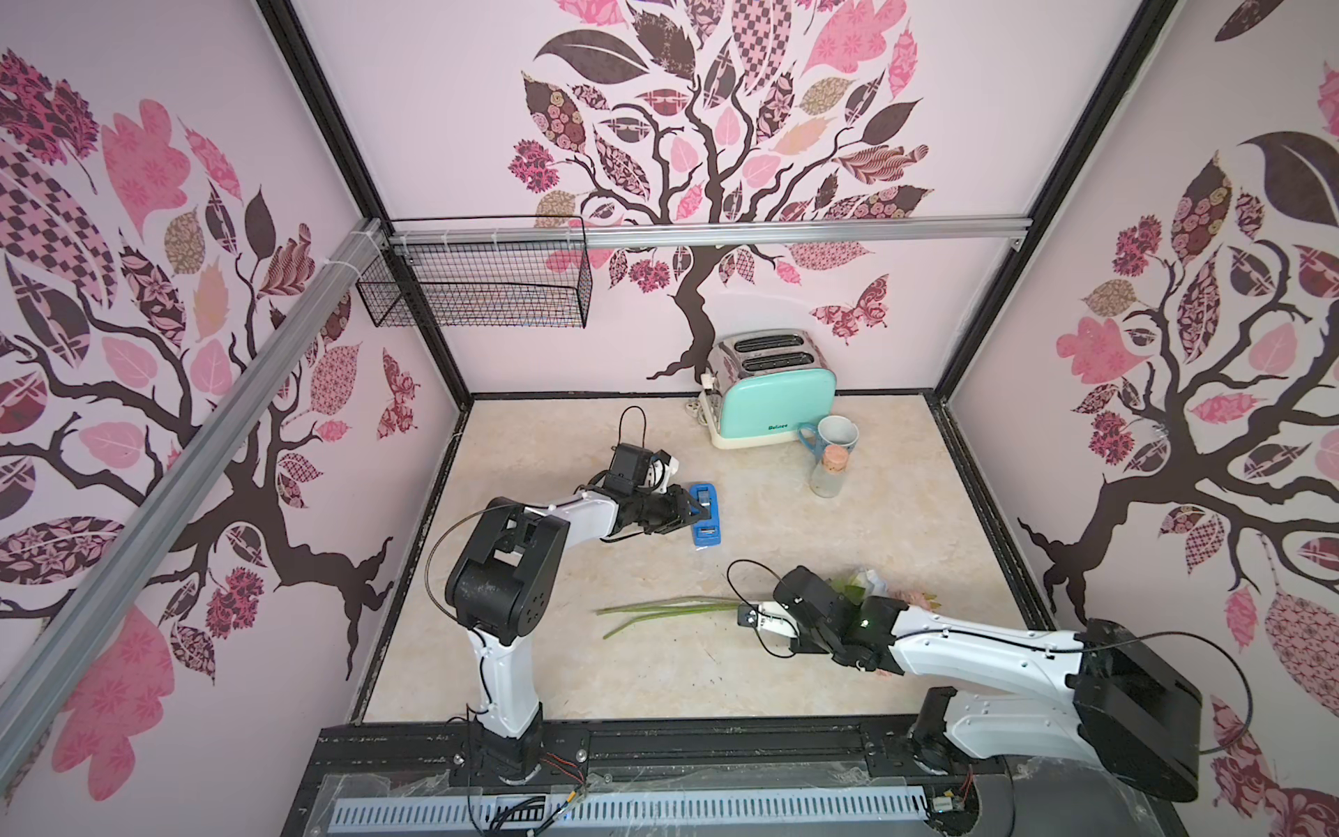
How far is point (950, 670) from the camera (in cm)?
54.5
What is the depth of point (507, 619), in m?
0.511
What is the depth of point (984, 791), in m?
0.725
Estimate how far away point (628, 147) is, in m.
0.844
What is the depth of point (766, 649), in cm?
72.6
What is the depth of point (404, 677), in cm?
82.7
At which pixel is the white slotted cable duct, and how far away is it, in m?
(876, 801), 0.718 m
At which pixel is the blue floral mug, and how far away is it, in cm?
(840, 430), 105.8 cm
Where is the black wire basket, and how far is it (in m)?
(459, 275), 0.963 m
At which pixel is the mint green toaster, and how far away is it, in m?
(759, 386), 1.004 m
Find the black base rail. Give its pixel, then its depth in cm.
(862, 752), 75.7 cm
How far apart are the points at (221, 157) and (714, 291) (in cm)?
78.1
